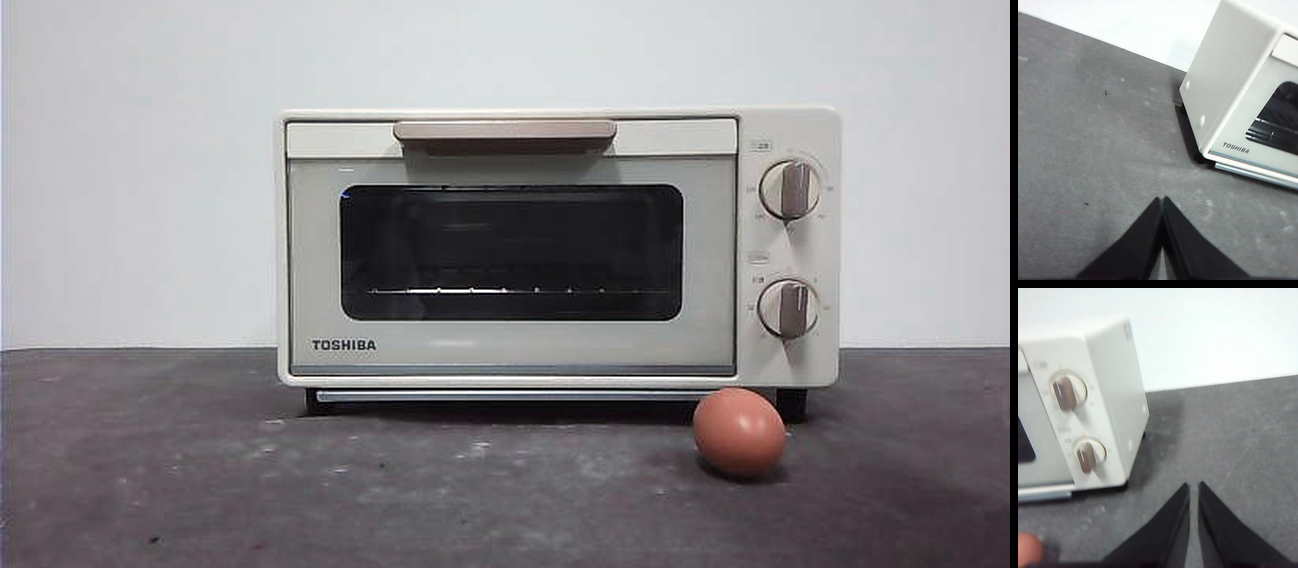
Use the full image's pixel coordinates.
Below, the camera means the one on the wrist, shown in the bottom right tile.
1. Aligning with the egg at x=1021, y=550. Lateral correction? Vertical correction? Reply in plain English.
Relative to where the gripper currently aims, the egg at x=1021, y=550 lies 15.9 centimetres left and 12.3 centimetres down.
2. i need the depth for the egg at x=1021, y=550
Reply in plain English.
The egg at x=1021, y=550 sits 24.3 centimetres from the camera.
